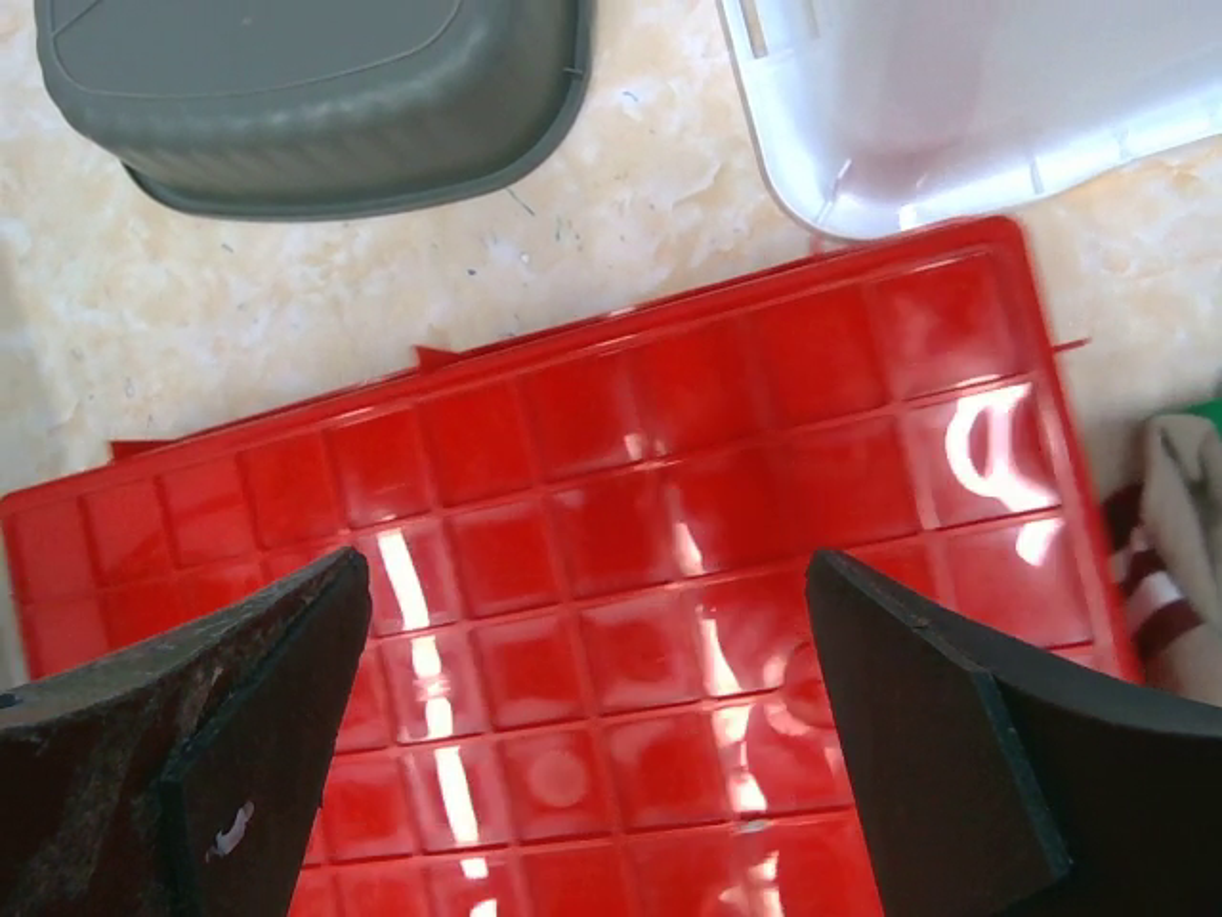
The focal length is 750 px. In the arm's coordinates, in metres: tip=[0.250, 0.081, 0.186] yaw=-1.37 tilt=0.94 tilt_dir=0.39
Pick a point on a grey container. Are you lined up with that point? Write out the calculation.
Grey container: pixel (249, 109)
Spot straight below the gripper: (670, 539)
Error right in the image ≈ -0.172 m
Error up in the image ≈ 0.168 m
Image right, in the arm's axes = (cos(yaw), sin(yaw)) = (cos(-1.37), sin(-1.37)) = (0.199, -0.980)
Image up, in the arm's axes = (-sin(yaw), cos(yaw)) = (0.980, 0.199)
Move = error right × image right + error up × image up = -0.172 × (0.199, -0.980) + 0.168 × (0.980, 0.199) = (0.130, 0.202) m
New position = tip + move = (0.250, 0.081) + (0.130, 0.202) = (0.380, 0.283) m
Distance to move = √(0.130² + 0.202²) = 0.240 m
Lined up (within 0.02 m)? 0.240 ≥ 0.02, so no
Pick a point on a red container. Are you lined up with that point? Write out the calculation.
Red container: pixel (587, 507)
Spot straight below the gripper: (670, 539)
Error right in the image ≈ -0.027 m
Error up in the image ≈ 0.011 m
Image right, in the arm's axes = (cos(yaw), sin(yaw)) = (cos(-1.37), sin(-1.37)) = (0.199, -0.980)
Image up, in the arm's axes = (-sin(yaw), cos(yaw)) = (0.980, 0.199)
Move = error right × image right + error up × image up = -0.027 × (0.199, -0.980) + 0.011 × (0.980, 0.199) = (0.005, 0.029) m
New position = tip + move = (0.250, 0.081) + (0.005, 0.029) = (0.255, 0.110) m
Distance to move = √(0.005² + 0.029²) = 0.029 m
Lined up (within 0.02 m)? 0.029 ≥ 0.02, so no
